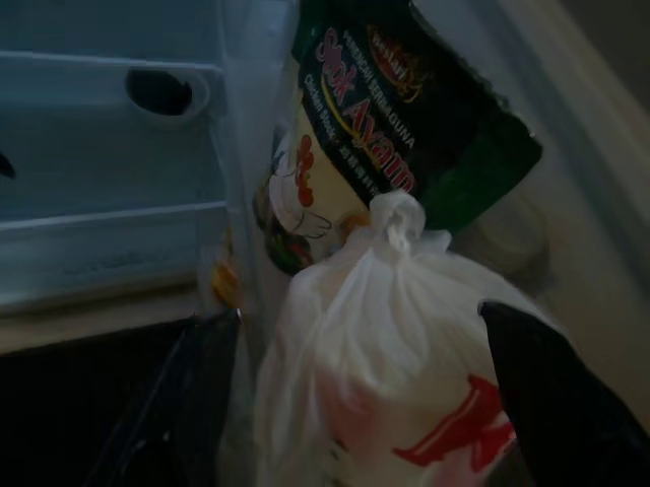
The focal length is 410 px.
Operator: Locate any bag and estimate the distance from the camera (centimeters).
Robot: <375, 346>, 12.7 cm
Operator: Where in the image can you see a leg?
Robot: I can't see the leg here.
